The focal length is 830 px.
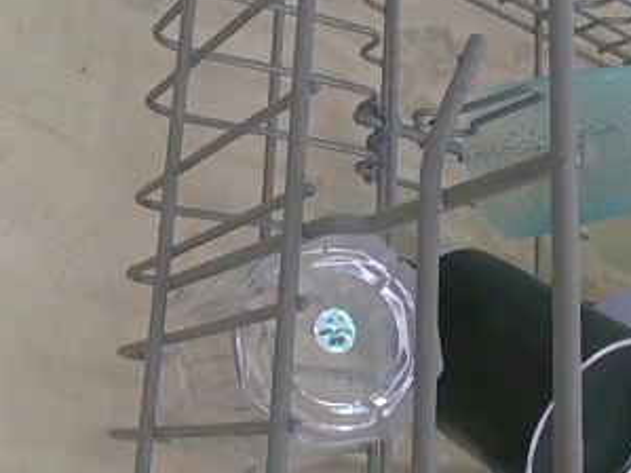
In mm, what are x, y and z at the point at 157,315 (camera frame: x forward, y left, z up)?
(266, 50, -25)

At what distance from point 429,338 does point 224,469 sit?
21.0 centimetres

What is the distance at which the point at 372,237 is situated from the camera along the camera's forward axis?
0.827 ft

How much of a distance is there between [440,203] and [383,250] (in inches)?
3.16

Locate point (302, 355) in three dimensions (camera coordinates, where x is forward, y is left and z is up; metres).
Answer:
(0.235, 0.003, -0.034)

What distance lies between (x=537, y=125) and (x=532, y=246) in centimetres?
13.5

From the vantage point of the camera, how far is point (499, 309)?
0.323 meters

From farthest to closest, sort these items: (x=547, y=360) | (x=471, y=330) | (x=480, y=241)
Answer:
(x=480, y=241) > (x=471, y=330) > (x=547, y=360)

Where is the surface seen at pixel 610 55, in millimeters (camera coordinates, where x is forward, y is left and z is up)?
(575, -211, 128)

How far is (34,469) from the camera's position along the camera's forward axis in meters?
0.311

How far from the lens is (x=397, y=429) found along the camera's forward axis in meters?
0.243

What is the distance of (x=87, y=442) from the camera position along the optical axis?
32.4 centimetres

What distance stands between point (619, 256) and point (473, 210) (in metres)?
0.085

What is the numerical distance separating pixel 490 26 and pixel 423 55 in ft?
0.224

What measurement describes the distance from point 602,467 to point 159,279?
192 mm

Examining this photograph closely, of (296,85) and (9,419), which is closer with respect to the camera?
(296,85)

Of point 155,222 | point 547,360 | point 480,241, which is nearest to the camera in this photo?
point 547,360

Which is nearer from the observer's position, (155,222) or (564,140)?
(564,140)

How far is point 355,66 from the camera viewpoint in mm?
438

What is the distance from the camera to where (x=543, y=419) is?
11.21 inches

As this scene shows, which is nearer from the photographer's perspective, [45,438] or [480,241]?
[45,438]

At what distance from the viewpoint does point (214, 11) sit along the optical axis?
1.314 ft

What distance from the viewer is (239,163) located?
389 mm
